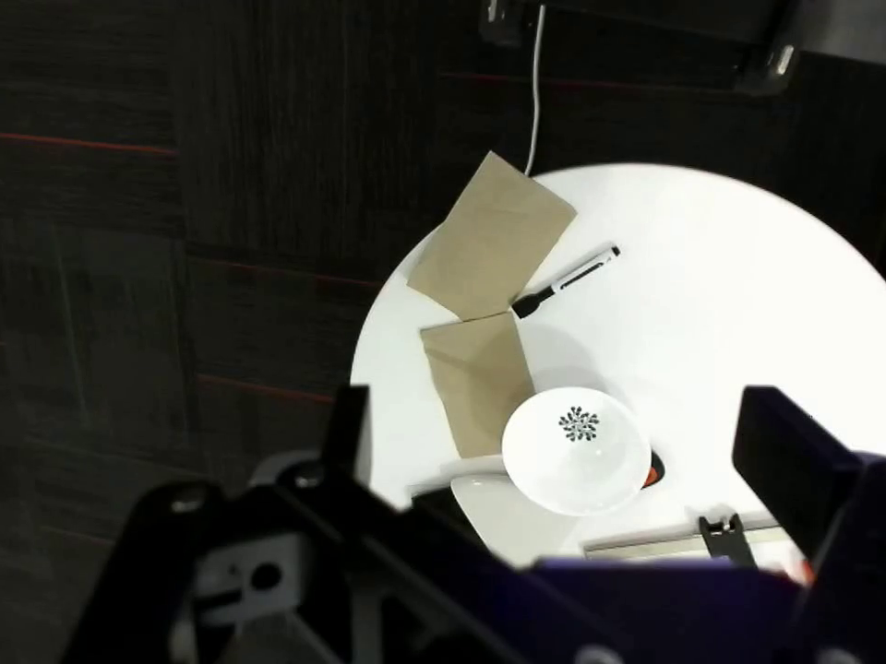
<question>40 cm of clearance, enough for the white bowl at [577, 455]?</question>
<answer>Yes</answer>
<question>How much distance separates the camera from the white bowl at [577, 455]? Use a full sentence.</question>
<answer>From where the picture was taken, the white bowl at [577, 455] is about 73 cm away.</answer>
